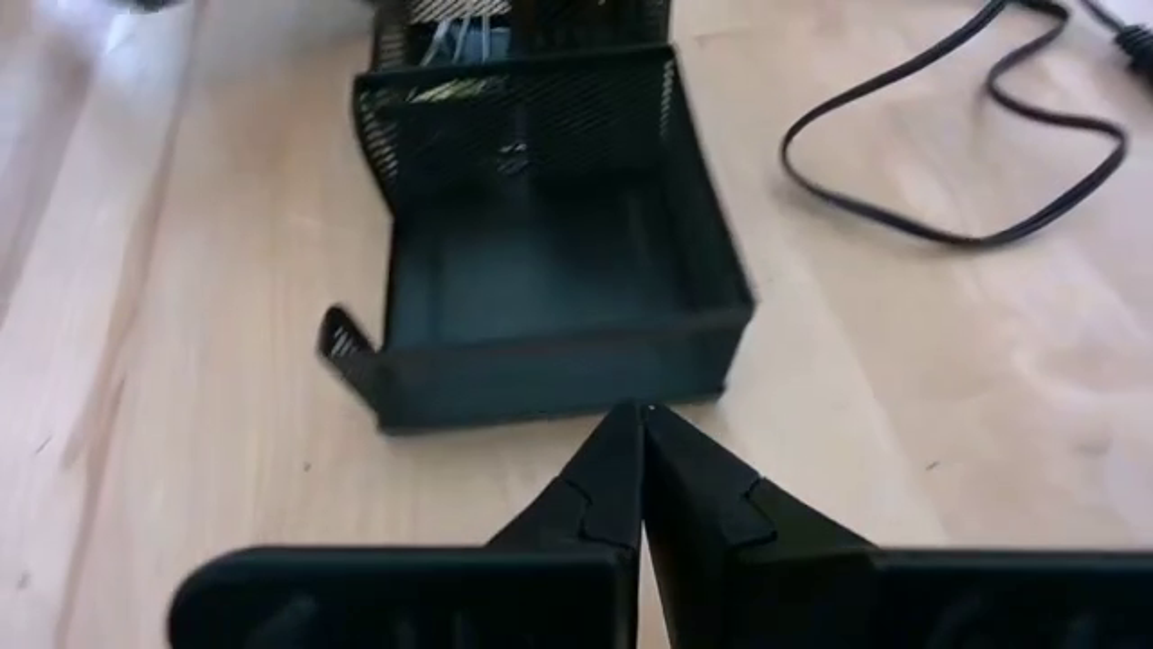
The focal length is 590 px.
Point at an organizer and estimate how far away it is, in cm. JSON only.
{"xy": [570, 303], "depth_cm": 19.8}
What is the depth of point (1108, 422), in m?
0.174
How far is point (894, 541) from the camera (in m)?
0.159
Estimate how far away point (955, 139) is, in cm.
23.4
